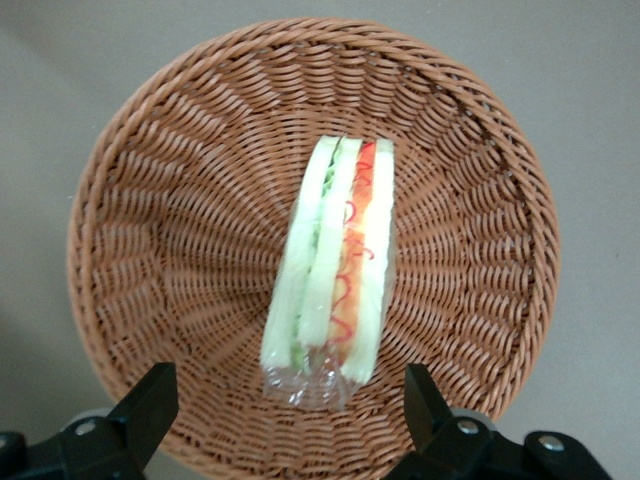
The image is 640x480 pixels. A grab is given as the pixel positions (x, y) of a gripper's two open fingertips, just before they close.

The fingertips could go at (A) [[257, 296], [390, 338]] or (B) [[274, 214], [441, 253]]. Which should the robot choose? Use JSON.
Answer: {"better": "A", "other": "slips"}

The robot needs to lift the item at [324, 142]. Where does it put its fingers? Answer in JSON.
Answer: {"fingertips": [[242, 272], [422, 314]]}

